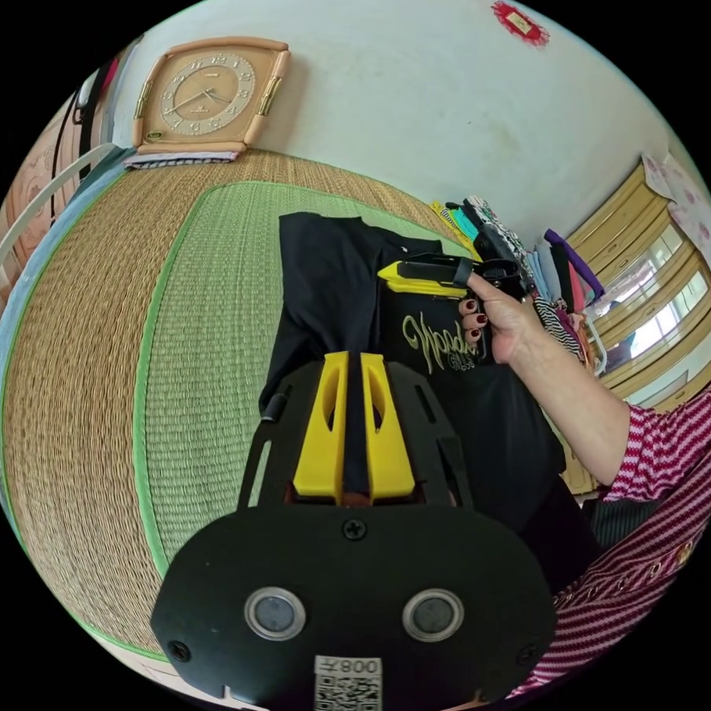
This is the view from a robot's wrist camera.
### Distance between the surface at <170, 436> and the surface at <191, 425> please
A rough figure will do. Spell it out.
three centimetres

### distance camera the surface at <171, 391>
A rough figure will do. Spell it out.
twenty-one centimetres

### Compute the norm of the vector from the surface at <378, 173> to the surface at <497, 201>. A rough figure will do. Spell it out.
seventy-four centimetres

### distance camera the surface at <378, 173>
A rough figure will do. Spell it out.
eighty-one centimetres

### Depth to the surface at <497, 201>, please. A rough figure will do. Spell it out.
ninety-six centimetres

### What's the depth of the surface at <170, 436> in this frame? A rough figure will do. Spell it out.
nineteen centimetres

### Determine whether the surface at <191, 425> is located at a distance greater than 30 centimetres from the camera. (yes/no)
no

